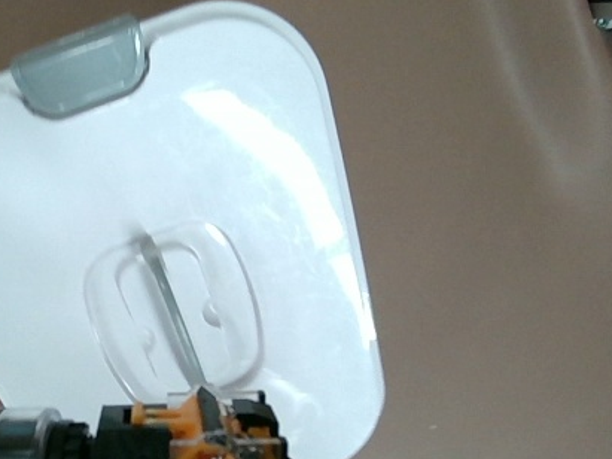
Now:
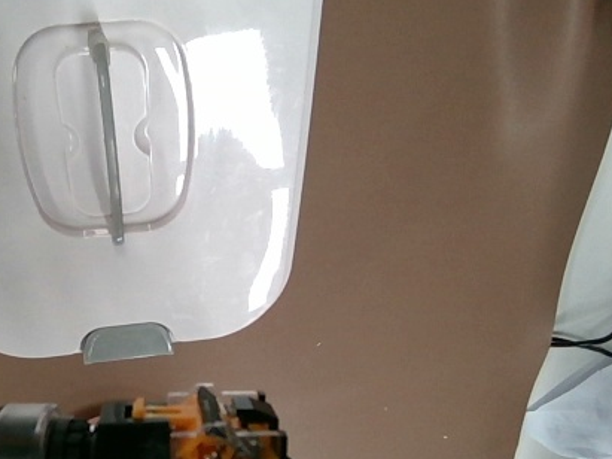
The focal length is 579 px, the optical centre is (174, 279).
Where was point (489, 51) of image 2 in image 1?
[513, 113]
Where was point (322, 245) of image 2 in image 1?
[405, 332]
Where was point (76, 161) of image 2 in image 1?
[155, 350]
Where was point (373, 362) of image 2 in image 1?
[496, 430]
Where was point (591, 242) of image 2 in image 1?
out of view
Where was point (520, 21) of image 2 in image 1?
[534, 79]
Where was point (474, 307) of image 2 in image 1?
[586, 348]
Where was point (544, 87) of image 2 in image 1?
[581, 126]
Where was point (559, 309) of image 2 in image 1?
out of view
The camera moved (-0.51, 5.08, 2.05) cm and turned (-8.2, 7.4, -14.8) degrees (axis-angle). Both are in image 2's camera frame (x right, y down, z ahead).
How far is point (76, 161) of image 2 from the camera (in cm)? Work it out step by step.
Match in image 1: (155, 350)
Lens distortion: small
Without the rotation = (155, 350) rotated by (8.2, -7.4, 14.8) degrees = (73, 251)
Disparity in y = 251 - 161 = 90 px
Pixels from centre = 251 - 279 = -28 px
Depth = (focal length * move down - pixels from centre * move ahead) / disparity = (579 * 5.08 - (-28) * 2.05) / 90 = (2941.32 - (-57.4)) / 90 = 2998.72 / 90 = 33.3 cm
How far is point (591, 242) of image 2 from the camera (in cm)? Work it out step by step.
Match in image 1: out of view, so can't triangulate
Depth ~ 62.5 cm
